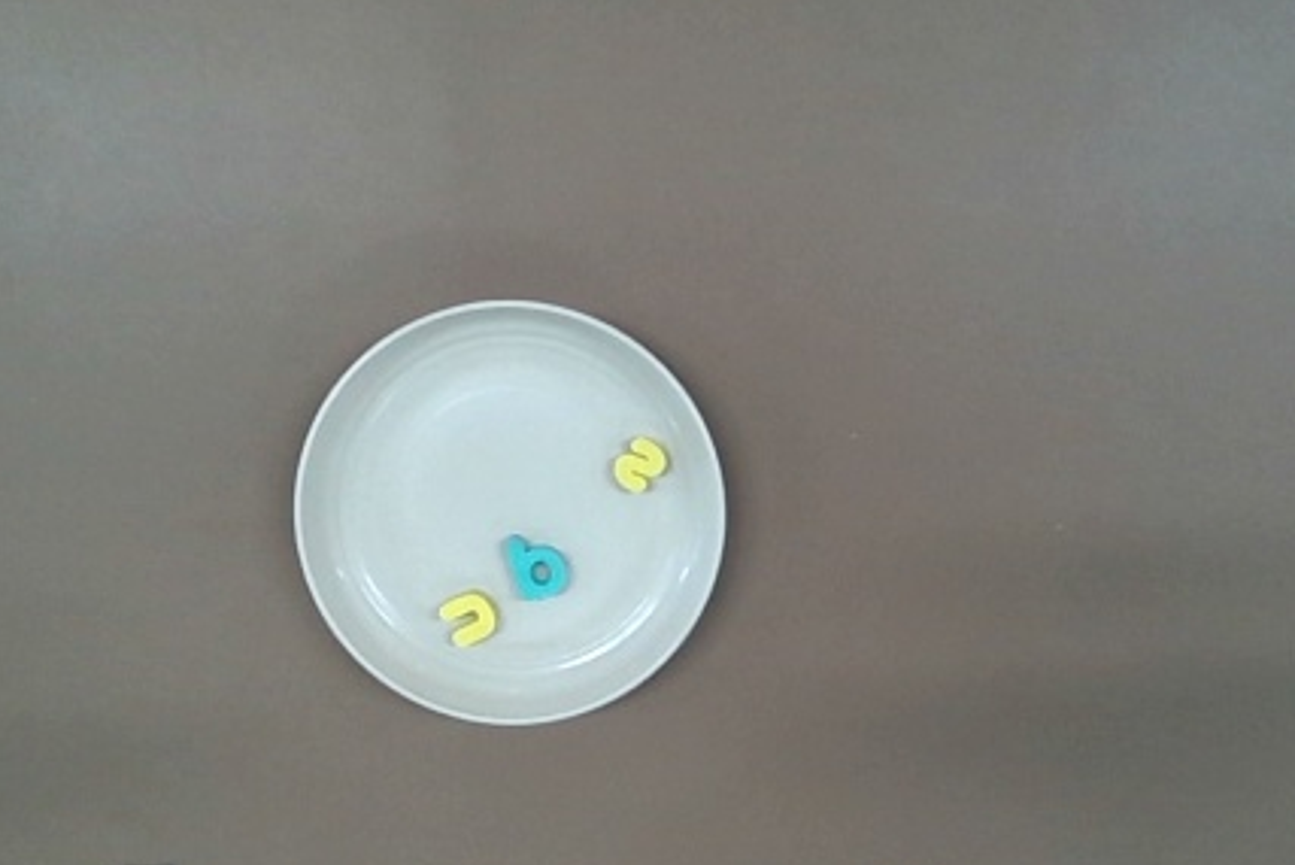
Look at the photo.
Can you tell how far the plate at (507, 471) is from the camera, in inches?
21.9 inches
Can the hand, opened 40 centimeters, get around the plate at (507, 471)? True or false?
true
